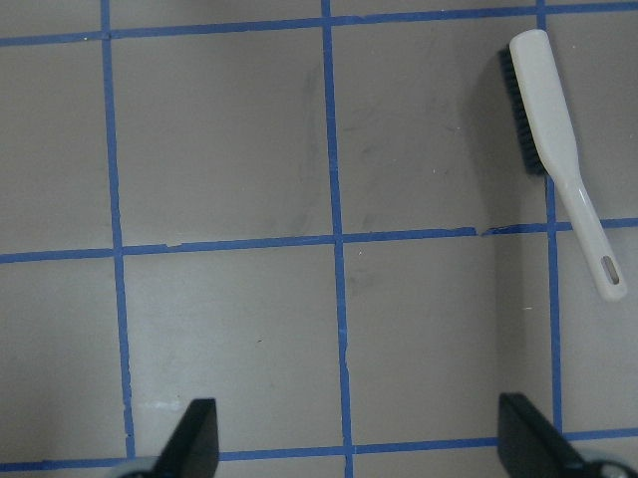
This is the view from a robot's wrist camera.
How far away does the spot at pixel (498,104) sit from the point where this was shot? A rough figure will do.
The depth is 51 cm.
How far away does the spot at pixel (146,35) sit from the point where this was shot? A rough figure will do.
The depth is 50 cm.
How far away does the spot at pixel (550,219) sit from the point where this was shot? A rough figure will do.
The depth is 51 cm.
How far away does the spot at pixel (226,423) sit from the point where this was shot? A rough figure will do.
The depth is 52 cm.
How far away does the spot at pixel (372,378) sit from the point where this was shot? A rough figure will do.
The depth is 52 cm.
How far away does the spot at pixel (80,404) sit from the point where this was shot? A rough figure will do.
The depth is 52 cm.
